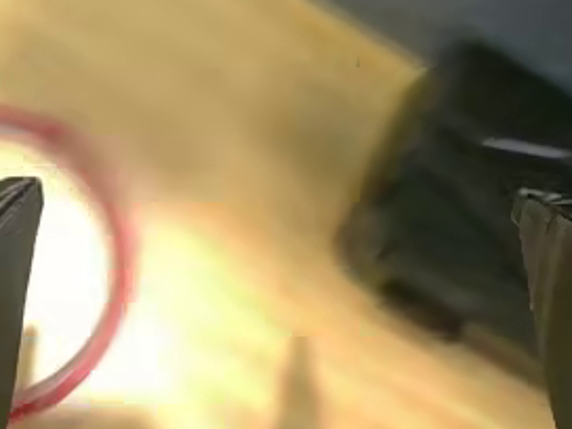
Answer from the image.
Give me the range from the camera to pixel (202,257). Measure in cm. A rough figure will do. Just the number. 25
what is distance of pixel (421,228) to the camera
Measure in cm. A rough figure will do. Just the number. 24
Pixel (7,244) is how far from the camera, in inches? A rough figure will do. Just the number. 4
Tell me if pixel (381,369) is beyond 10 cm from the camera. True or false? True
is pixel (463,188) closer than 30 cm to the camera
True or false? True
